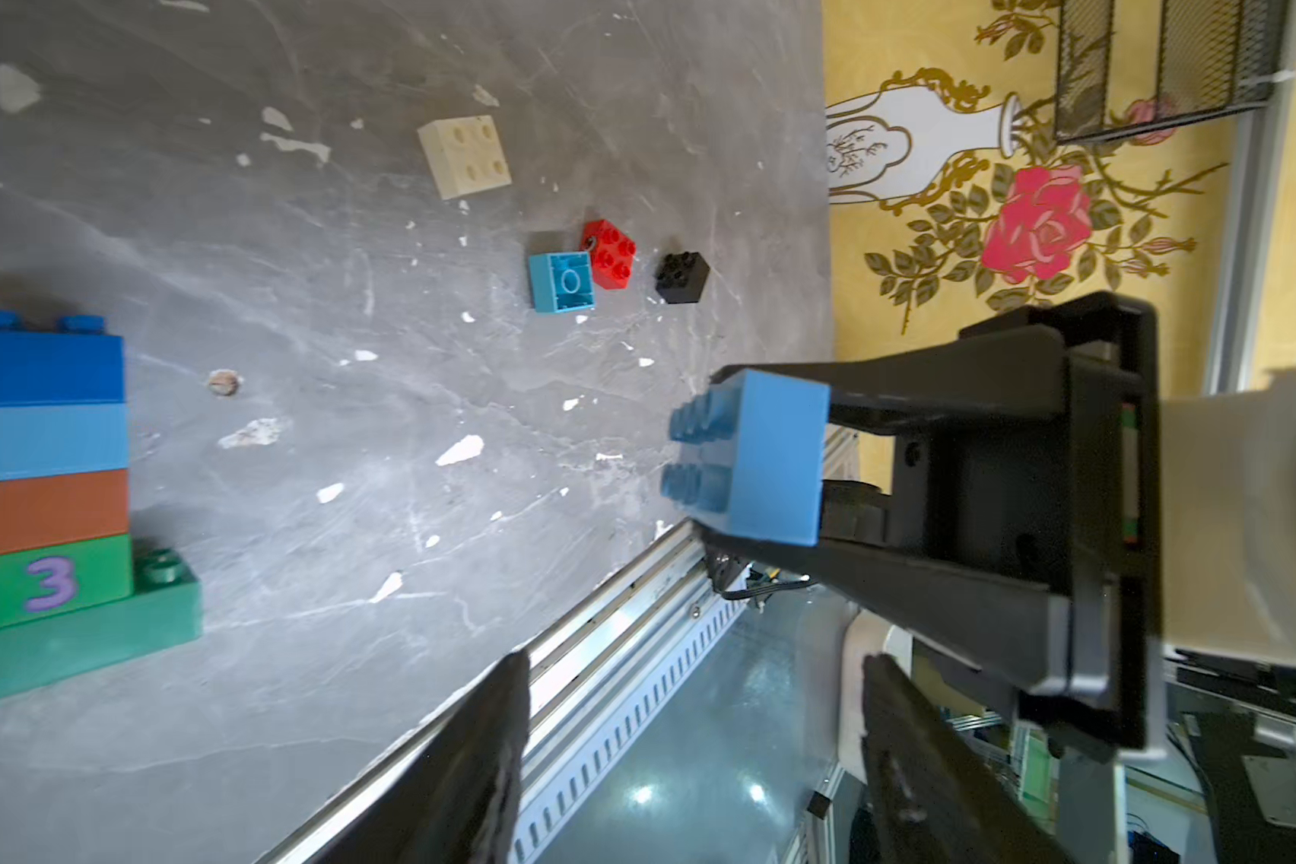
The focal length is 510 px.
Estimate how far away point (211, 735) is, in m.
0.20
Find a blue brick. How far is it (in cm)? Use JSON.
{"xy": [560, 269], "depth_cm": 30.6}
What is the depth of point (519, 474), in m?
0.31
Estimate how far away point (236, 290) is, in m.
0.20
